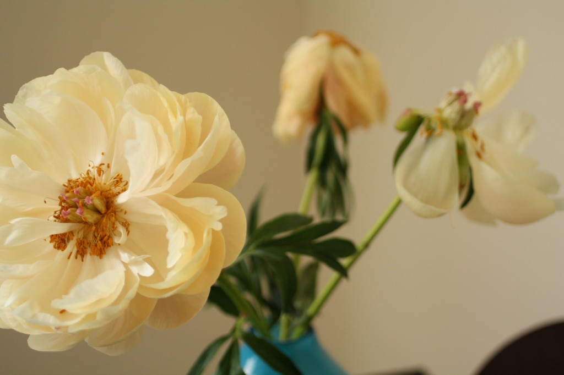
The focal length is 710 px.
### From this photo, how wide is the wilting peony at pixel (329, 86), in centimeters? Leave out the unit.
9.1

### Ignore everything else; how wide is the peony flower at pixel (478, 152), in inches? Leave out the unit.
4.9

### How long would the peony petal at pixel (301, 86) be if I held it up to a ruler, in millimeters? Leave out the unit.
96

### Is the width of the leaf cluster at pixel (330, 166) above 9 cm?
nope

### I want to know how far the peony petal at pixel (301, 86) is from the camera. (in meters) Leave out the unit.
0.624

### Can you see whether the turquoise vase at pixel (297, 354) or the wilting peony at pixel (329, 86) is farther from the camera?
wilting peony

